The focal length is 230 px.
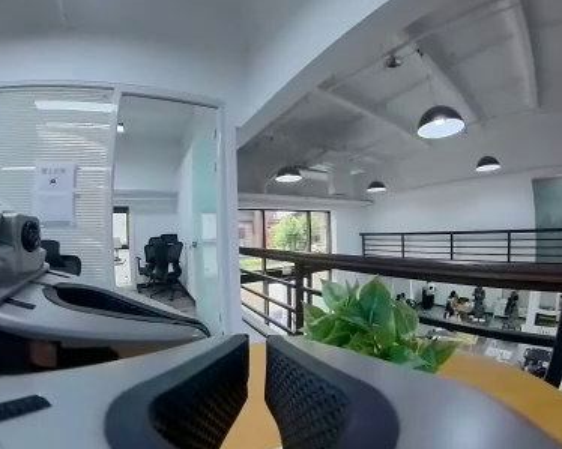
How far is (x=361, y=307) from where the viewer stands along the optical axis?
37.4 centimetres

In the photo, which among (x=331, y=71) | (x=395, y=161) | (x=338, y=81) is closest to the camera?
(x=331, y=71)

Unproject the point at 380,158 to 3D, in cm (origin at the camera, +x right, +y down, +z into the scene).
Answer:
(277.0, -182.2, 595.4)

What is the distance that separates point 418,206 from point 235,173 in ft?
18.175

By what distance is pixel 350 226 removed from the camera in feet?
22.623

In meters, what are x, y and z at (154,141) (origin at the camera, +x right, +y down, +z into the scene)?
(-2.462, -1.646, 3.917)

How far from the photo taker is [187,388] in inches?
2.40

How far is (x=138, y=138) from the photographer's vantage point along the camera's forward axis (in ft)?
12.310

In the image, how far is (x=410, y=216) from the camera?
5.896 metres

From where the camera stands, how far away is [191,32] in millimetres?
1820

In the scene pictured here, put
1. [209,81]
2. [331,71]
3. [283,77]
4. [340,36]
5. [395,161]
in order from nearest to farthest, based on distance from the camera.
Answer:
[340,36]
[331,71]
[283,77]
[209,81]
[395,161]

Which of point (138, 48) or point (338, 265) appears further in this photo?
point (138, 48)

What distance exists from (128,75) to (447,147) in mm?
6343

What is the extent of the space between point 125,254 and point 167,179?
1.695 m

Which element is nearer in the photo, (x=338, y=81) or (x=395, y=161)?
(x=338, y=81)

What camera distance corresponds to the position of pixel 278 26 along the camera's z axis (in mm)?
1565

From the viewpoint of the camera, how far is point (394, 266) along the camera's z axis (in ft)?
2.997

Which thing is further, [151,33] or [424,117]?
[424,117]

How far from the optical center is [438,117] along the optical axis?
194.2cm

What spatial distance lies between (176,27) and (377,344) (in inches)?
112.67

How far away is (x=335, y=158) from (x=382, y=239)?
2.960 metres

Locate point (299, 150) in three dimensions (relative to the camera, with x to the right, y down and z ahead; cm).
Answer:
(43.7, -167.0, 503.2)

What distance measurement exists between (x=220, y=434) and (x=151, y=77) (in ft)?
7.780
